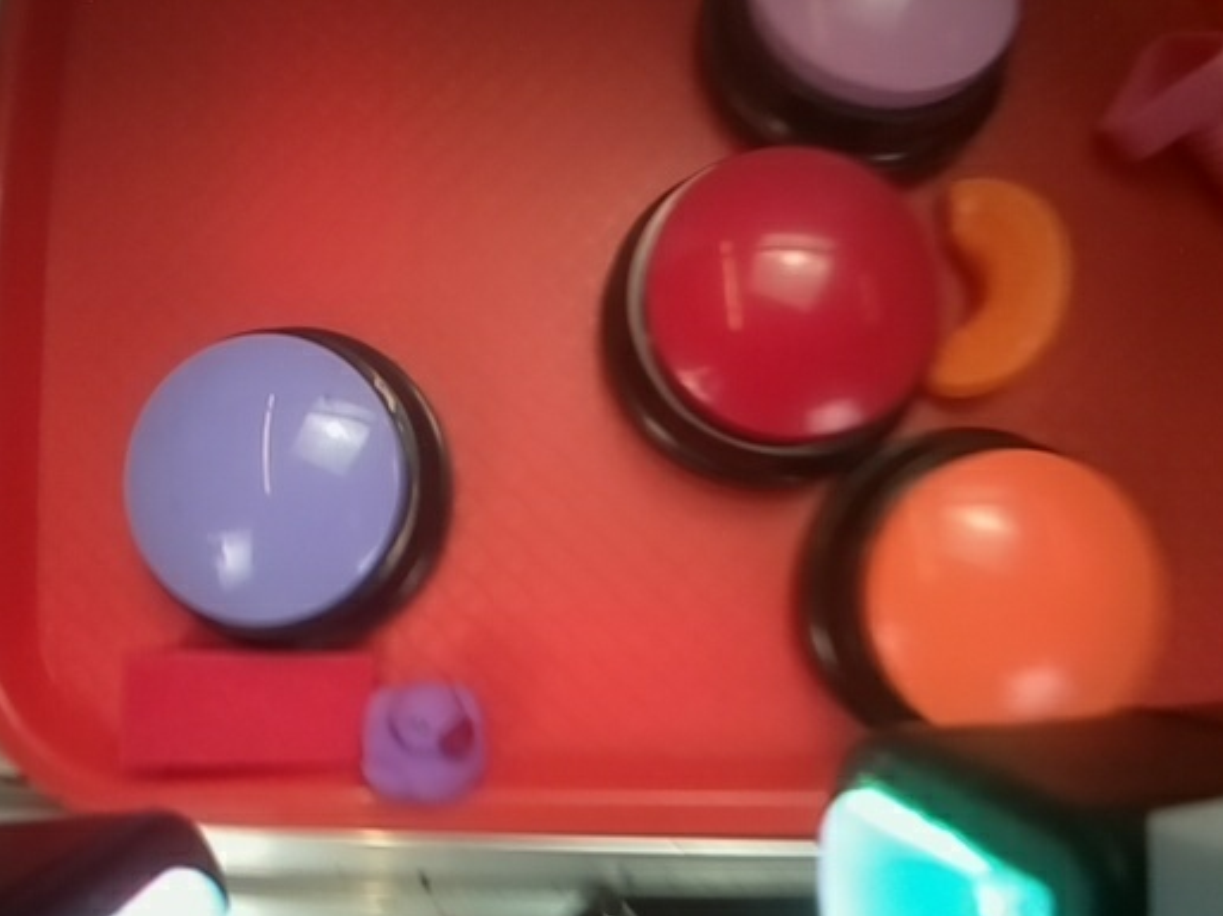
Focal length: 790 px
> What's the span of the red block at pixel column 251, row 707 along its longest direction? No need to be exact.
around 6 centimetres
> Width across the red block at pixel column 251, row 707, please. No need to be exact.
around 3 centimetres
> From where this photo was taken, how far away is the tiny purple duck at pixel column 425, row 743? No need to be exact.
around 19 centimetres
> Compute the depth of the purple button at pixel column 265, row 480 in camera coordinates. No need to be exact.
around 18 centimetres
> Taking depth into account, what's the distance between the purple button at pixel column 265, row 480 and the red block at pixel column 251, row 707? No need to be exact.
around 6 centimetres
